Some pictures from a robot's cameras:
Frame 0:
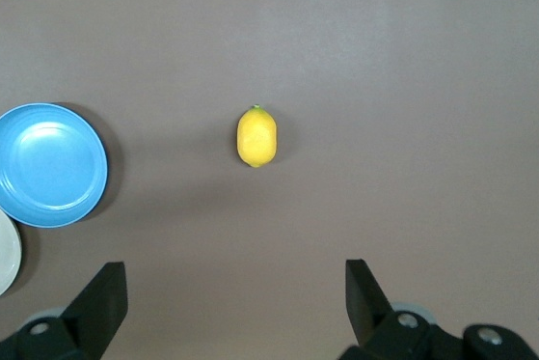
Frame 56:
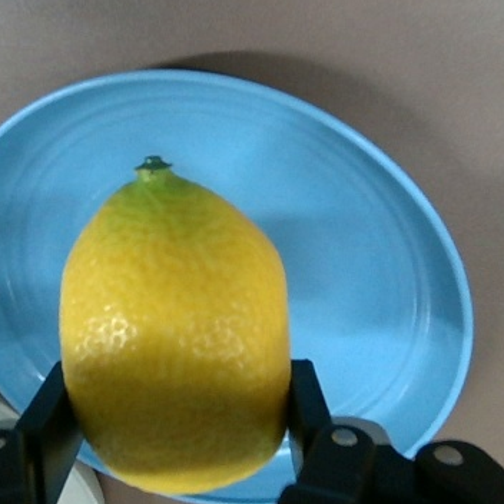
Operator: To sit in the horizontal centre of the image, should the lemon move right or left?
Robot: right
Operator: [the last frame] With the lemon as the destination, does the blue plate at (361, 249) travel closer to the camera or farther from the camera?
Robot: closer
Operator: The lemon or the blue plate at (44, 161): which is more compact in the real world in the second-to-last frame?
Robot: the lemon
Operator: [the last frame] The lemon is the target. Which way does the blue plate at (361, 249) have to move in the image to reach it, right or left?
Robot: left
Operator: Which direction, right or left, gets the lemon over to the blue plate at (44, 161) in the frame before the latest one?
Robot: left
